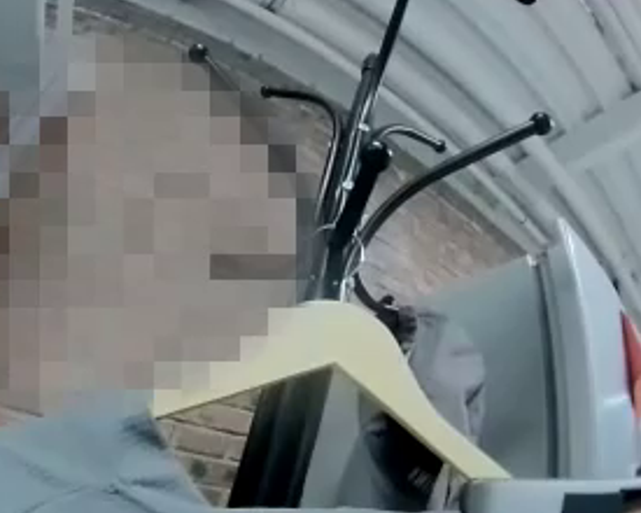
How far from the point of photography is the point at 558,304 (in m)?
0.438

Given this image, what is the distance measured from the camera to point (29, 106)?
702 millimetres

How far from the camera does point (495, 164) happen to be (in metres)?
1.610

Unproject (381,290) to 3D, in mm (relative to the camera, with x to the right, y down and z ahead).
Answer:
(202, 108, 1180)

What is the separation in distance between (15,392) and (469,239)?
1789mm

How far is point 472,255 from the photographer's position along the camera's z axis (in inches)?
64.93

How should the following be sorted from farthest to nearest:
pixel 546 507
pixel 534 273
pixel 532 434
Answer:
1. pixel 534 273
2. pixel 532 434
3. pixel 546 507

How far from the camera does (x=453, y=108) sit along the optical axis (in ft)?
4.778

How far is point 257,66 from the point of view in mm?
1283

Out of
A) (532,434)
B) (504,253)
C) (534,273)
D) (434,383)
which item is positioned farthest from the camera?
(504,253)

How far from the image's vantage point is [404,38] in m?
1.321

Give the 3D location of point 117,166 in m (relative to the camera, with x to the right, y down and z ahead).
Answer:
(-0.475, -0.239, 0.777)

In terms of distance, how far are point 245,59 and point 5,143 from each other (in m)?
0.890

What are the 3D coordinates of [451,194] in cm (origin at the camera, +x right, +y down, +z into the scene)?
(62.5, -30.7, 173.5)

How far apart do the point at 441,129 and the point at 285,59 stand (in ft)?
2.196

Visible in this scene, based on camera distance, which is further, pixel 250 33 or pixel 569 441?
pixel 250 33

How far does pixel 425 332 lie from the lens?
1.164 feet

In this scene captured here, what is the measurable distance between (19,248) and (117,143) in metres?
0.369

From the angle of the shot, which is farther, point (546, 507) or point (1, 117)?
point (1, 117)

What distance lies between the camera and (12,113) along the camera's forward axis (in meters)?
0.667

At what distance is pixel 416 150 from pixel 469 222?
44.5cm

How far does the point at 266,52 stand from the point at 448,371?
4.533ft
